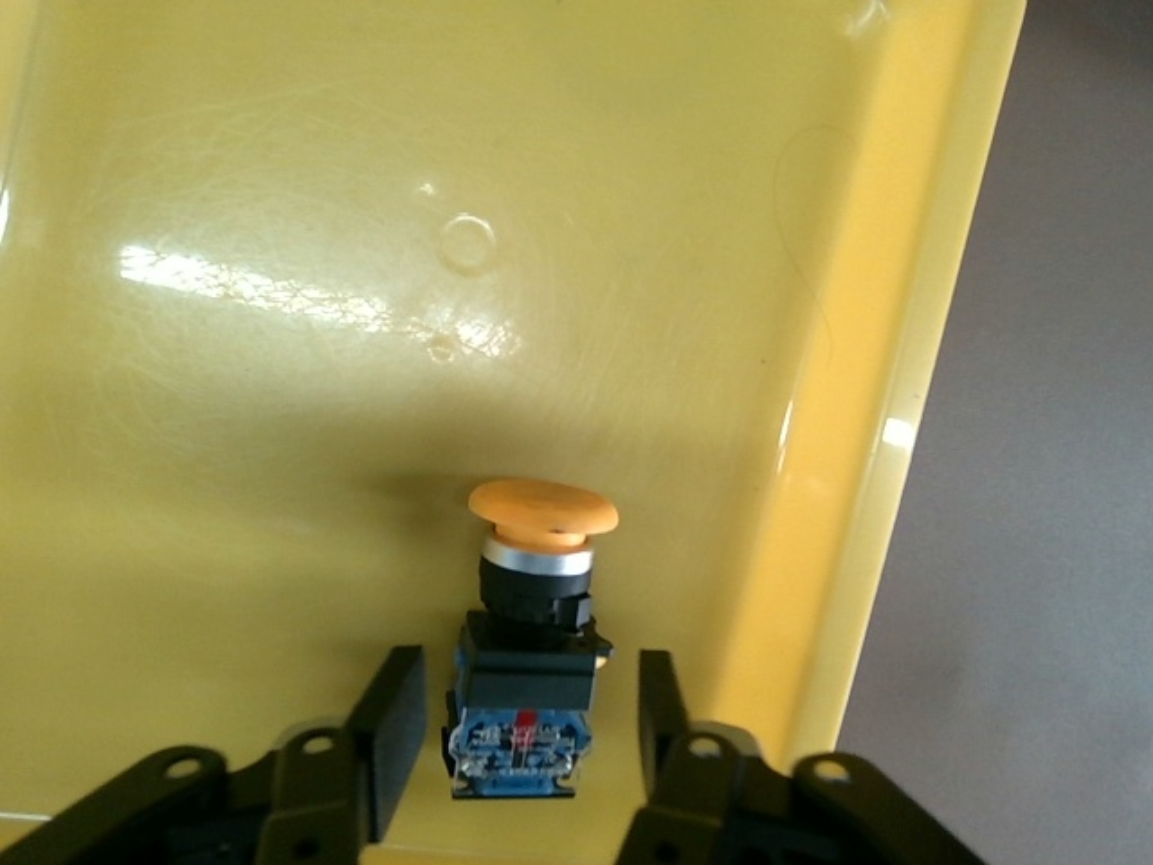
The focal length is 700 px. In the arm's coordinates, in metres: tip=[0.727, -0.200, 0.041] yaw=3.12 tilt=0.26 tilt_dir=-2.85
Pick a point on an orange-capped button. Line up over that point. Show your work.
Orange-capped button: pixel (535, 622)
Spot straight below the gripper: (527, 673)
Gap right in the picture ≈ 0.003 m
Gap up in the picture ≈ 0.012 m
Picture right, in the arm's axes = (cos(yaw), sin(yaw)) = (cos(3.12), sin(3.12)) = (-1.000, 0.022)
Picture up, in the arm's axes = (-sin(yaw), cos(yaw)) = (-0.022, -1.000)
Move = gap right × picture right + gap up × picture up = 0.003 × (-1.000, 0.022) + 0.012 × (-0.022, -1.000) = (-0.003, -0.012) m
Goal = tip + move = (0.727, -0.200) + (-0.003, -0.012) = (0.724, -0.212) m
Length of the move = √((-0.003)² + (-0.012)²) = 0.012 m
Lined up before the move (within 0.02 m)? 0.012 < 0.02, so yes
